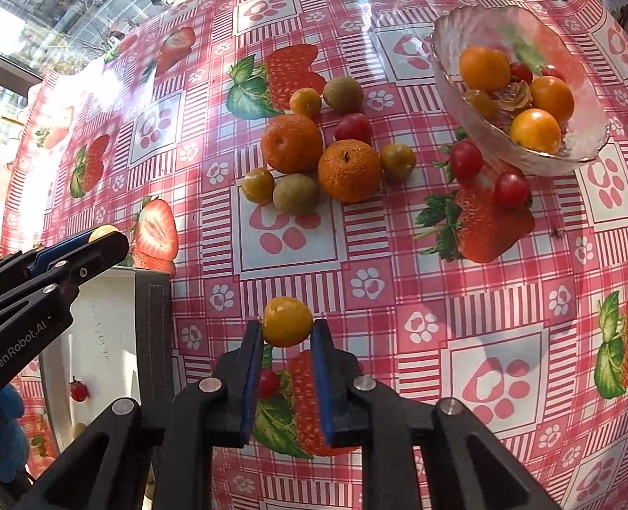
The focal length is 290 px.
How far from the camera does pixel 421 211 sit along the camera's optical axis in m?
0.165

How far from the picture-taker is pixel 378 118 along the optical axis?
0.180 m

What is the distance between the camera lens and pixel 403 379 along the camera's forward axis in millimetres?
154

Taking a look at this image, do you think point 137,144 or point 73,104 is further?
point 73,104

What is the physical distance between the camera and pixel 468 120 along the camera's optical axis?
13.3cm

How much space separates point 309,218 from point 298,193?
24 millimetres

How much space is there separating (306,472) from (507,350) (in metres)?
0.153

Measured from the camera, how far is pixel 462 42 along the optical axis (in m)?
0.138

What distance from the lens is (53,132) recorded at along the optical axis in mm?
299

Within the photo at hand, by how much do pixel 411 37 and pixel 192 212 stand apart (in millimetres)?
233

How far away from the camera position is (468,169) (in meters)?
0.149

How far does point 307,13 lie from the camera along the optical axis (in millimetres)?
211

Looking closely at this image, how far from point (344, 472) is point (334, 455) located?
0.62 inches

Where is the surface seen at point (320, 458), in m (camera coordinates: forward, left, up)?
(0.159, -0.008, -0.136)

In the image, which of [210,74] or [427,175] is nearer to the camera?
[427,175]

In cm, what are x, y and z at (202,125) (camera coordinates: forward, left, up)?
(22.0, 9.4, 11.3)

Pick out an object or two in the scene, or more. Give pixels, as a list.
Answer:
- glass bowl [584, 142]

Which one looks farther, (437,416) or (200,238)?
(200,238)
